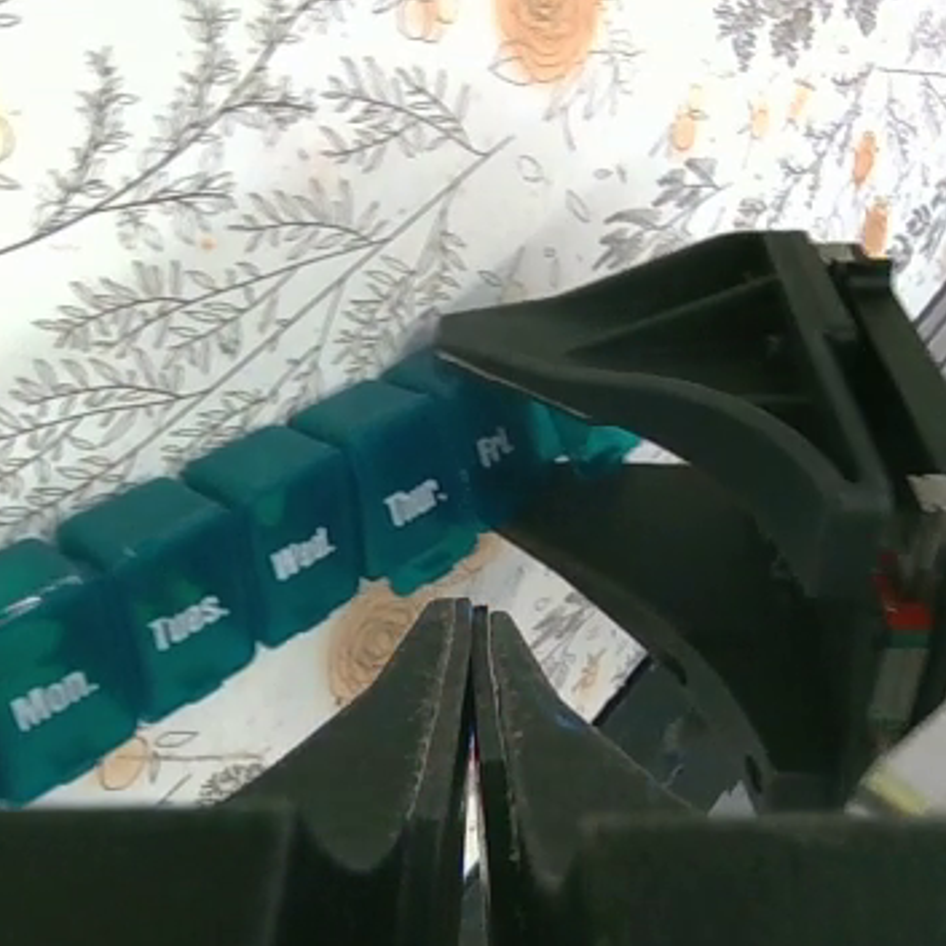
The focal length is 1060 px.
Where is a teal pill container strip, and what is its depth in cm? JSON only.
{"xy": [170, 550], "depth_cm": 19.3}
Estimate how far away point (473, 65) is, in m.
0.248
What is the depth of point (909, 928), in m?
0.031
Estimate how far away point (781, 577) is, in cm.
24.3
